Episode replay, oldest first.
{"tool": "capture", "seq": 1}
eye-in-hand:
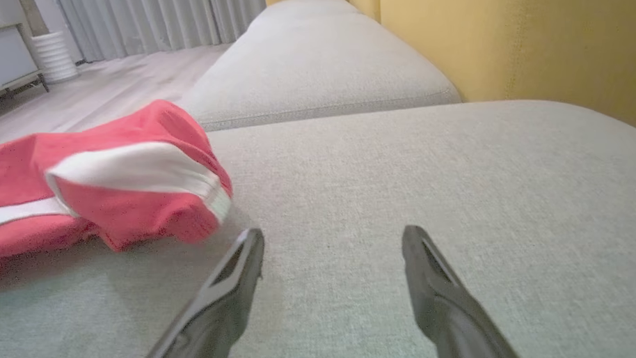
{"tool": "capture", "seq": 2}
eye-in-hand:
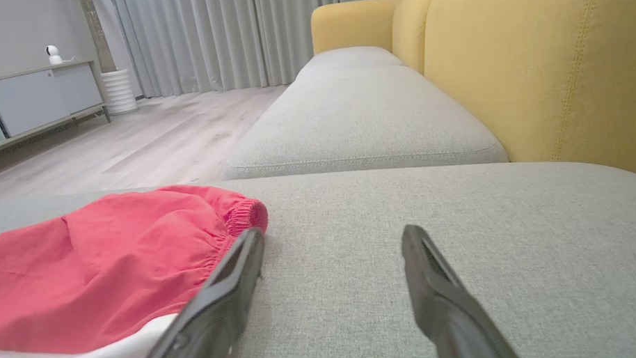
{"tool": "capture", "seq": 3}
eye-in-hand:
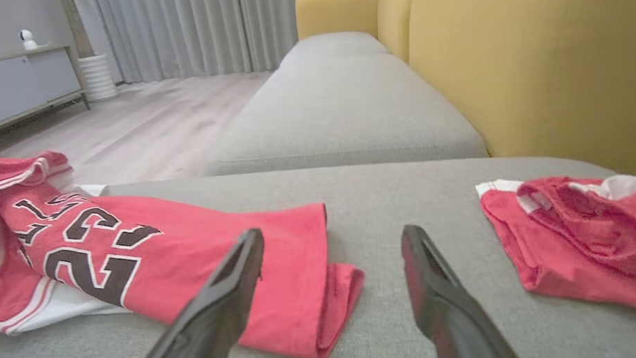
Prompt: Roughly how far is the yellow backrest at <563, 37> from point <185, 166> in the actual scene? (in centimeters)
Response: 143.6 cm

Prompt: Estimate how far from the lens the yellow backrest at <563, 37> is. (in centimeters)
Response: 48.8 cm

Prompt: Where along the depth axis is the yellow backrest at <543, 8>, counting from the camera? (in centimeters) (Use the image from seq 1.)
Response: 48.0 cm

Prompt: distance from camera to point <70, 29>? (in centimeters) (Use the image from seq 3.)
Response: 304.8 cm

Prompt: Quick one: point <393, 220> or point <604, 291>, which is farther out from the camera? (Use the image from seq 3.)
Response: point <393, 220>

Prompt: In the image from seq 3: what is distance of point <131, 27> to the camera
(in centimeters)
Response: 368.4 cm

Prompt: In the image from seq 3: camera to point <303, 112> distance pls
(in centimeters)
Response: 76.0 cm

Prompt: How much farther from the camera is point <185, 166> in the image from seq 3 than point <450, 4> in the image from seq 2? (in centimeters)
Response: 46.2 cm

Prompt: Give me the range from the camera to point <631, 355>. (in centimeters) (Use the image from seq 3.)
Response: 18.6 cm

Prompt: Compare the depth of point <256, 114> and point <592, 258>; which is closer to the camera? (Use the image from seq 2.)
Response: point <592, 258>

